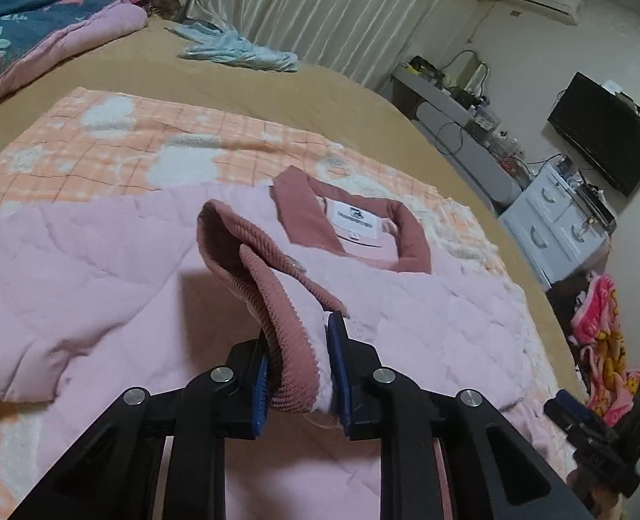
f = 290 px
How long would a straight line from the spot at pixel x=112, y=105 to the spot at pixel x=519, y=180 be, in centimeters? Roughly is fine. It's about 188 cm.
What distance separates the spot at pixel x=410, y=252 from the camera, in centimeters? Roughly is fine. Approximately 37 cm.
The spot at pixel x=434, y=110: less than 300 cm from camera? Yes.
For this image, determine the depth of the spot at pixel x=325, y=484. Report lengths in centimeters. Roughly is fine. Roughly 15 cm from the viewpoint.
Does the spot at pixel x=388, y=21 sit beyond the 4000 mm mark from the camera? No.
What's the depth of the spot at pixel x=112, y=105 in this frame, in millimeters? Depth: 330 mm.
